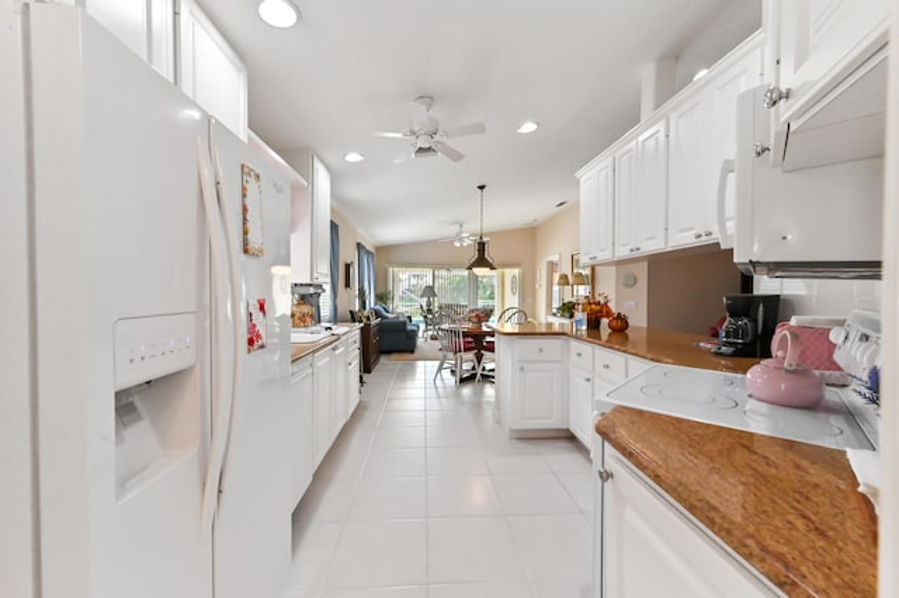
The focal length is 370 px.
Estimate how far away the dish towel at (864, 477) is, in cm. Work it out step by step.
Endpoints: (854, 449), (876, 513)
Real size ≈ 11.4 cm
Size in the image = sqrt((876 - 854)^2 + (513 - 449)^2) = 68 px
Depth = focal length * real size / size in the image = 370 * 11.4 / 68 = 62.0 cm
